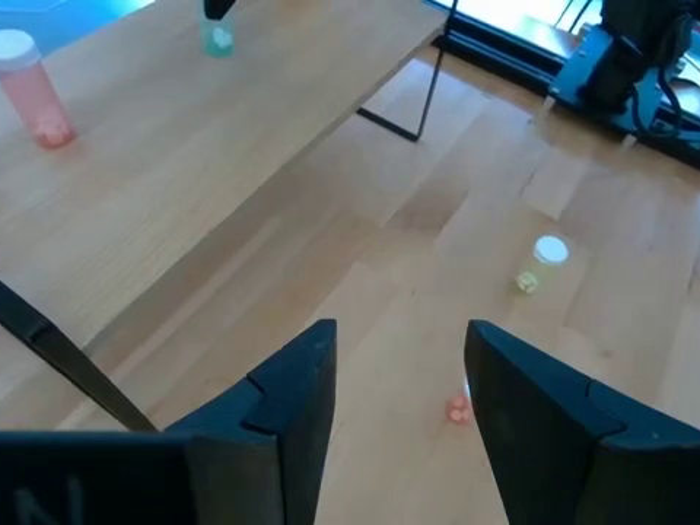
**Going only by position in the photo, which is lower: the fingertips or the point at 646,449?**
In the photo, the point at 646,449 appears lower than the fingertips.

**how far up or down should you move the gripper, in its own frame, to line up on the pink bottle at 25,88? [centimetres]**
For the arm to point straight at the pink bottle at 25,88, its up/down shift in gripper coordinates is 6.0 centimetres up.

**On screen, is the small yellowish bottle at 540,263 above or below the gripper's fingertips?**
In the photo, the small yellowish bottle at 540,263 is above the gripper's fingertips.

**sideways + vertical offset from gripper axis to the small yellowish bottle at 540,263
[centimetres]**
To line the gripper up with the small yellowish bottle at 540,263 in its own frame, it should move 14.8 centimetres right and 8.0 centimetres down.

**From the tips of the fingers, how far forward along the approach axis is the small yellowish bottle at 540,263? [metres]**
Along the tool axis, the small yellowish bottle at 540,263 sits beyond the tool tip by 0.286 metres.

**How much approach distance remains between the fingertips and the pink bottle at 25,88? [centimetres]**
Counting only the direction the gripper points, the pink bottle at 25,88 is ahead of the jaw tips by 17.2 centimetres.

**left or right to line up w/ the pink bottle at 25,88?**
In the photo, the pink bottle at 25,88 is found to the left of the gripper.

